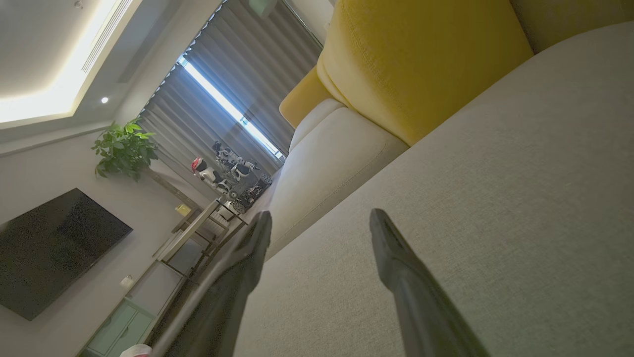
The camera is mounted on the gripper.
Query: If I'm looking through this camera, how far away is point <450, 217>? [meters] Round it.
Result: 0.26
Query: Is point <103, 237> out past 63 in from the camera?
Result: Yes
